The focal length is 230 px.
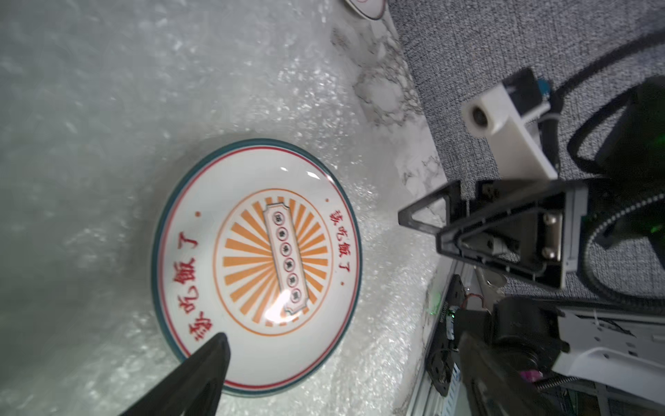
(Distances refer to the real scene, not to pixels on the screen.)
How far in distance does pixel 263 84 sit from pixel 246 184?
9.2cm

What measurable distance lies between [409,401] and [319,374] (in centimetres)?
18.2

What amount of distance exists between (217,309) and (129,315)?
4.6 centimetres

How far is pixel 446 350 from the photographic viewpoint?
87 mm

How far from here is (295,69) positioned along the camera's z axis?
242mm

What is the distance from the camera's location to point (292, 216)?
0.21 metres

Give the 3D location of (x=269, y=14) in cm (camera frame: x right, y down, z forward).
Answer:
(-6.7, -17.9, 22.7)

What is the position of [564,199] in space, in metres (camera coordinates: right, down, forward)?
(0.128, -0.006, 0.131)

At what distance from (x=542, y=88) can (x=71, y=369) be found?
1.047ft

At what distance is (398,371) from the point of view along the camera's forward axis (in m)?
0.30

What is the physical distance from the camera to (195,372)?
0.239 ft

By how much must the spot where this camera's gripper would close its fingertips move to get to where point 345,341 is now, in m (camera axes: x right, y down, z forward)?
(0.008, 0.076, 0.143)

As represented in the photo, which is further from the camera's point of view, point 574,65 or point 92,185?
point 574,65

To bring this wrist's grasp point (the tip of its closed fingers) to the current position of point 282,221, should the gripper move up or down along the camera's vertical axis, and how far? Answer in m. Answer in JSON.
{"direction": "up", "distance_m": 0.041}

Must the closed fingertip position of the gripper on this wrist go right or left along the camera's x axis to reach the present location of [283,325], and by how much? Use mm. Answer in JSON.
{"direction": "left", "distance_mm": 44}

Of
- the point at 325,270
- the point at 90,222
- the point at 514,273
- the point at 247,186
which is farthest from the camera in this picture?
the point at 325,270

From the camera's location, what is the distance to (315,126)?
0.25 m

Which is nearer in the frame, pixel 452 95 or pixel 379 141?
pixel 379 141

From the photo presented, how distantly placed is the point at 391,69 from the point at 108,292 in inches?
17.80

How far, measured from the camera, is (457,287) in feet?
1.48

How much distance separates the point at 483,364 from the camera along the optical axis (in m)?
0.07

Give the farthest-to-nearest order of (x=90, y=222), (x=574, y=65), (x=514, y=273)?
1. (x=574, y=65)
2. (x=514, y=273)
3. (x=90, y=222)

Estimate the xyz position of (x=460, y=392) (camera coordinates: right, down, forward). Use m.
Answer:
(0.043, 0.060, 0.081)

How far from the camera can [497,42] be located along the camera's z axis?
16.90 inches

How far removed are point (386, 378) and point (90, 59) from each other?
364 millimetres

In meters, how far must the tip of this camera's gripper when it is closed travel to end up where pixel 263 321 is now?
0.11

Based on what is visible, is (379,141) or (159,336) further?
(379,141)
